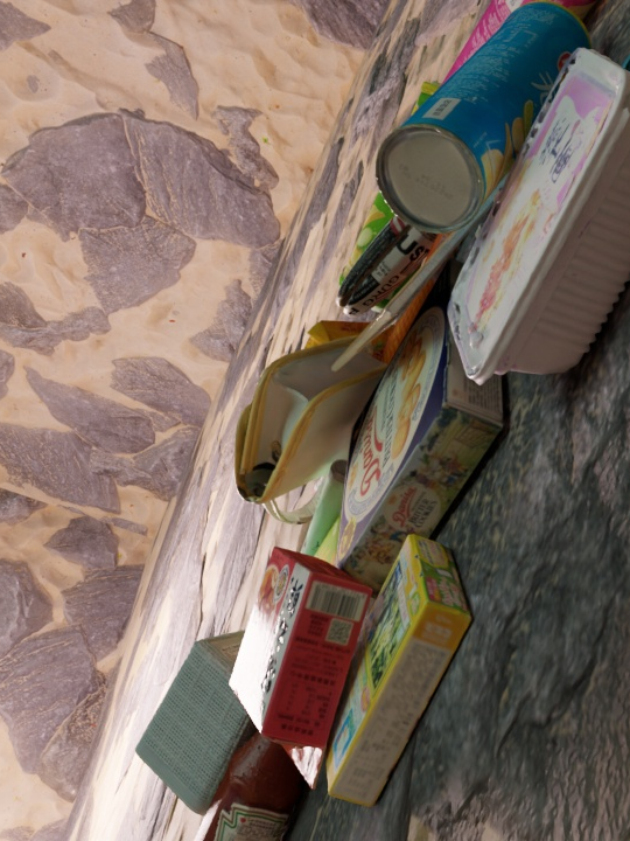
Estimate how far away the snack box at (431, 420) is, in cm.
76.2
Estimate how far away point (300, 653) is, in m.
0.672
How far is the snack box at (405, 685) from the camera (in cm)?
64.5
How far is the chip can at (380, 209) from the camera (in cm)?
103.6
